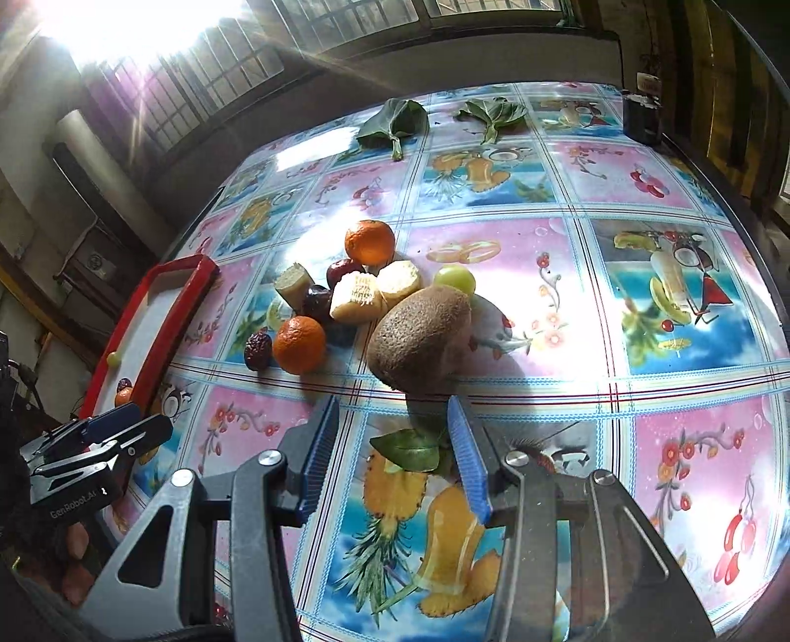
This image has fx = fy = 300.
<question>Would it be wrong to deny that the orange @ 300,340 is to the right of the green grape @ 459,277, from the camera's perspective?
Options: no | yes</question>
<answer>no</answer>
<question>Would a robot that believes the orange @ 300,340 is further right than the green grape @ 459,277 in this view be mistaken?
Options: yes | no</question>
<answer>yes</answer>
